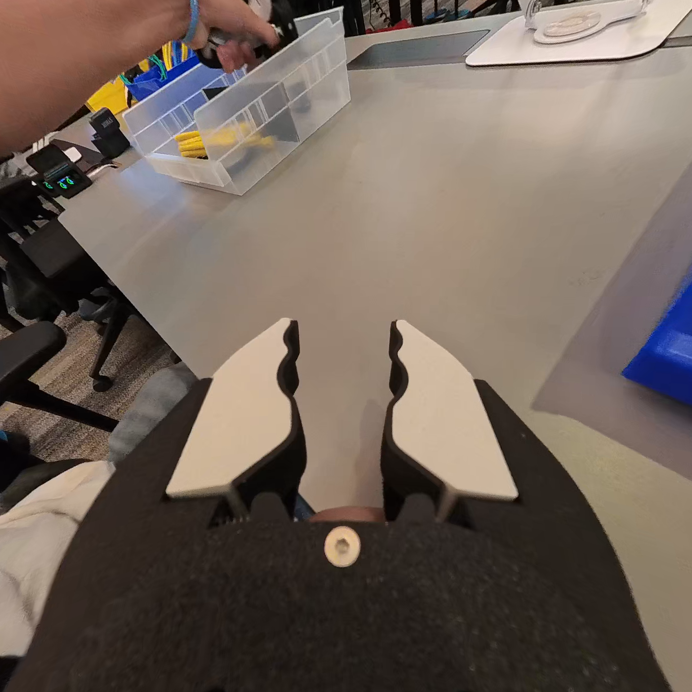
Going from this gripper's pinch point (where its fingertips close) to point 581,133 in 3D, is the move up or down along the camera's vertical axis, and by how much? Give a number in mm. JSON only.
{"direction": "up", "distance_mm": 195}

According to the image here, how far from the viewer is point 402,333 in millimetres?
113

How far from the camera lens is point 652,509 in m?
0.129

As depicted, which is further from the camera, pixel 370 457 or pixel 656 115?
pixel 656 115

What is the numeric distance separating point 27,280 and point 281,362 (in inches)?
50.83

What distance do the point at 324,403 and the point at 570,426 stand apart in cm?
14.3

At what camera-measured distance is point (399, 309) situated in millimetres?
227

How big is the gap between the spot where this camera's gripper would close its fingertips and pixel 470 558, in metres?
0.107

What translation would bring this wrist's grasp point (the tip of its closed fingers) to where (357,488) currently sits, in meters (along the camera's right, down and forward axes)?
(0.007, 0.093, 0.024)

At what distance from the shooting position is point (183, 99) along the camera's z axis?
0.466 metres

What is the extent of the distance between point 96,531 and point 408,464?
0.207ft

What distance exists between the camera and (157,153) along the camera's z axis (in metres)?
0.448

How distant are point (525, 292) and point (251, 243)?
28.2 cm

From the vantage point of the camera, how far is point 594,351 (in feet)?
0.563

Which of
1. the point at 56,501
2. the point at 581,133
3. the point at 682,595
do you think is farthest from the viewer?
the point at 581,133

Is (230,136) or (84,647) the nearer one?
(84,647)

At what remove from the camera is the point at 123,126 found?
98.8cm

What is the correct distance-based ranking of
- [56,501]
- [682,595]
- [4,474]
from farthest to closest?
[4,474] > [56,501] > [682,595]

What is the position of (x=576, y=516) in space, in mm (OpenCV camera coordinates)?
(46, 34, 58)

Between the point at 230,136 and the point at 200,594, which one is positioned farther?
the point at 230,136

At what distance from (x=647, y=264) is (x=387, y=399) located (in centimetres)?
19.3

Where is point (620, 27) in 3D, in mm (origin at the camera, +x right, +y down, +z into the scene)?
(338, -393, 358)

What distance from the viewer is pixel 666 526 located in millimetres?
125

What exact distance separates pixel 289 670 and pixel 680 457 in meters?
0.192

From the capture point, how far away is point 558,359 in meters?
0.175

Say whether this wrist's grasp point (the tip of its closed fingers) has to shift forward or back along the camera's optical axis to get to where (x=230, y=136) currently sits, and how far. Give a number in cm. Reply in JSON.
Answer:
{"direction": "forward", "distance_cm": 21.5}

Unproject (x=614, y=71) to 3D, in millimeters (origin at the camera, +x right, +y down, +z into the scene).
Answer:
(294, -300, 318)
